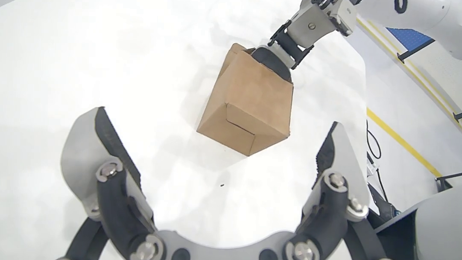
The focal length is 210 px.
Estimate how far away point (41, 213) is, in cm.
15.3
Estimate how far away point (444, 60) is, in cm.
246.2
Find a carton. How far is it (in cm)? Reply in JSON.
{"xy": [247, 100], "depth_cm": 21.4}
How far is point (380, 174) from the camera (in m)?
1.447
